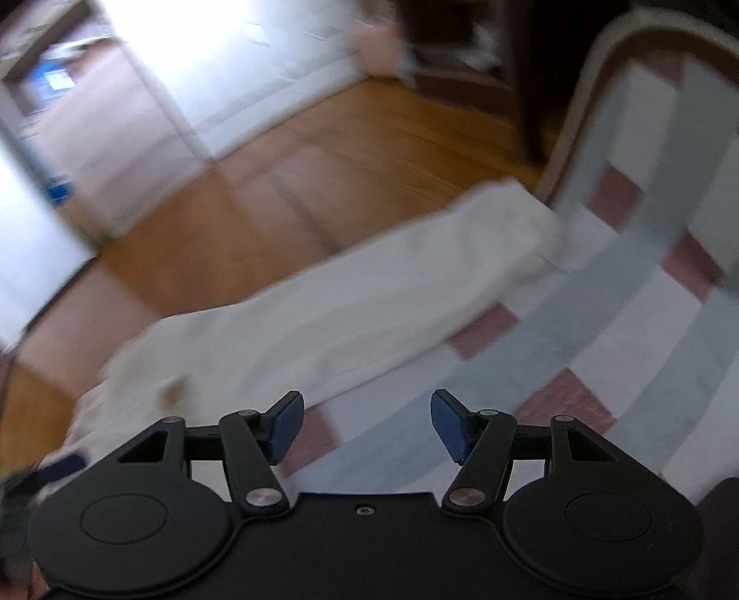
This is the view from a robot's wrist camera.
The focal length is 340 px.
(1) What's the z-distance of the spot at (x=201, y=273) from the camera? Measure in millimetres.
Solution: Roughly 584 millimetres.
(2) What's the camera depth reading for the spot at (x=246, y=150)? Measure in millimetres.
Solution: Roughly 939 millimetres.
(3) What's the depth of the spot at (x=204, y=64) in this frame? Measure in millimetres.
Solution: Roughly 794 millimetres.
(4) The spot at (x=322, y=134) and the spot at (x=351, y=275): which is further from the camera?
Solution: The spot at (x=322, y=134).
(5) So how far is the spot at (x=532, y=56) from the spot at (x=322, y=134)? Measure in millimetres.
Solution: Roughly 549 millimetres.
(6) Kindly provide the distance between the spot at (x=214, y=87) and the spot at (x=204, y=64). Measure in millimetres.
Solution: Roughly 95 millimetres.
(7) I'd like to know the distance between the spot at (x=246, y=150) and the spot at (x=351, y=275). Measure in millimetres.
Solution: Roughly 787 millimetres.
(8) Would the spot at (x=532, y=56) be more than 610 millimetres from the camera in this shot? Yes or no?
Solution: No.
